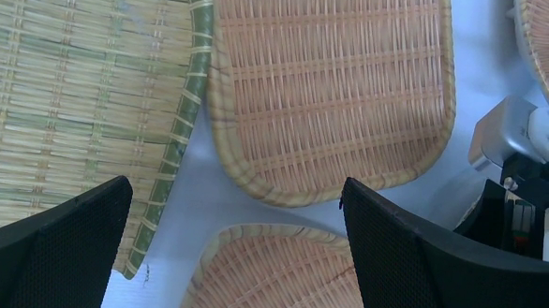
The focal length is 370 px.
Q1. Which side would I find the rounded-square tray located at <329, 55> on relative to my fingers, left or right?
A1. Right.

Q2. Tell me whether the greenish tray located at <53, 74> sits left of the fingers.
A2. Yes.

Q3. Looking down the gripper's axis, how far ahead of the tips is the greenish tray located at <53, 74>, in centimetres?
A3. Roughly 8.4 centimetres.

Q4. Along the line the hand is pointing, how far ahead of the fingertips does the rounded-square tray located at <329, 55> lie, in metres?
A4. Roughly 0.139 metres.

